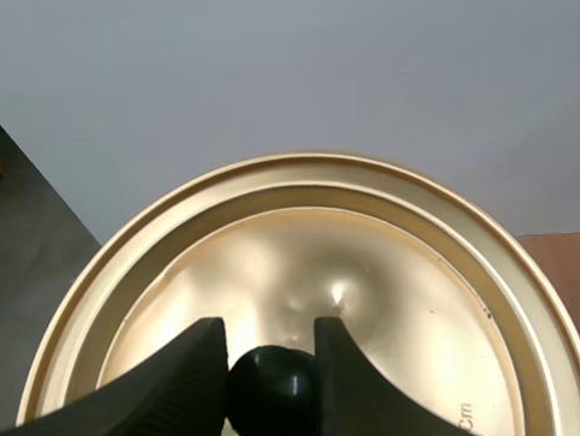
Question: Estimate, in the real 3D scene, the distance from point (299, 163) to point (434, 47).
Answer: 0.302 m

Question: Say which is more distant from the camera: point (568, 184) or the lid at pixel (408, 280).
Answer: point (568, 184)

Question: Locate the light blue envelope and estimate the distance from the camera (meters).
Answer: no light blue envelope in this image

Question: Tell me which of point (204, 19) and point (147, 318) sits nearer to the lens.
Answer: point (147, 318)

